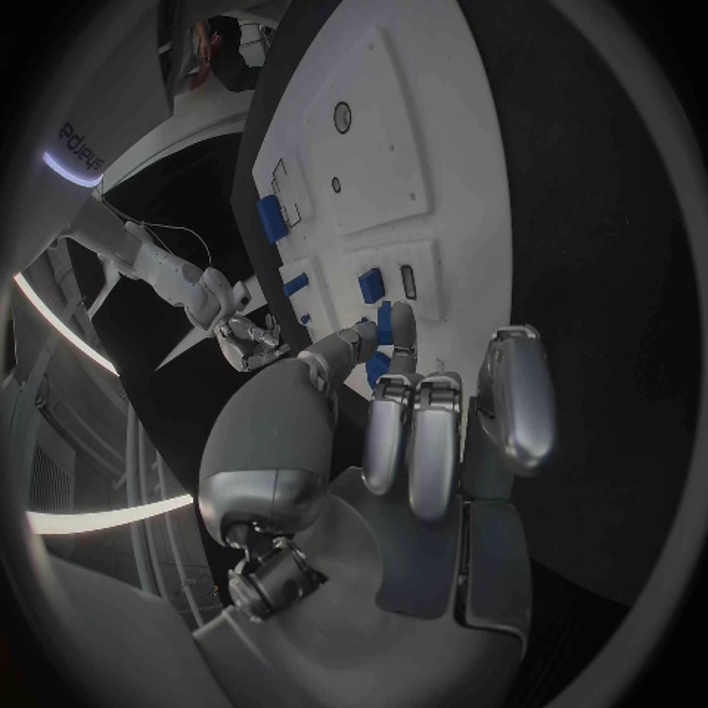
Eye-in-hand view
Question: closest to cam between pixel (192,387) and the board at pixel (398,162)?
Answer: The board at pixel (398,162), I think.

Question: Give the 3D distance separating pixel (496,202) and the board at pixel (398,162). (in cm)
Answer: Roughly 6.1 cm.

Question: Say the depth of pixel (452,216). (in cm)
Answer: Its depth is about 10.1 cm.

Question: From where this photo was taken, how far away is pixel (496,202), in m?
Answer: Depth: 0.078 m.

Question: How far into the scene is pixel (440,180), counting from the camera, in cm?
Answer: Somewhere near 9.5 cm.

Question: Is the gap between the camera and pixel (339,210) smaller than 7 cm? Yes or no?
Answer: No.

